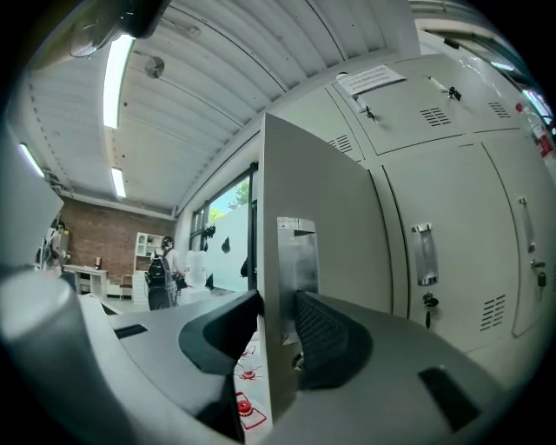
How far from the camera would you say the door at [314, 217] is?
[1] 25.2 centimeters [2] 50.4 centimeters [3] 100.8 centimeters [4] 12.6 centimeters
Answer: [4] 12.6 centimeters
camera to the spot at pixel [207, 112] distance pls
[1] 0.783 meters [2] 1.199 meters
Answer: [2] 1.199 meters
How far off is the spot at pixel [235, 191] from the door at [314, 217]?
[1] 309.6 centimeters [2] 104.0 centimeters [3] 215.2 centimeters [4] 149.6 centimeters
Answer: [3] 215.2 centimeters
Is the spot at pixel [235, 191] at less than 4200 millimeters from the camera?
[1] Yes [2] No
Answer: [1] Yes
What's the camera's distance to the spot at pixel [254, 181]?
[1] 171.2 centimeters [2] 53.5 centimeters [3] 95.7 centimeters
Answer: [1] 171.2 centimeters
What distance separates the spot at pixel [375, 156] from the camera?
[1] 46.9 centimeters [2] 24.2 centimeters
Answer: [2] 24.2 centimeters
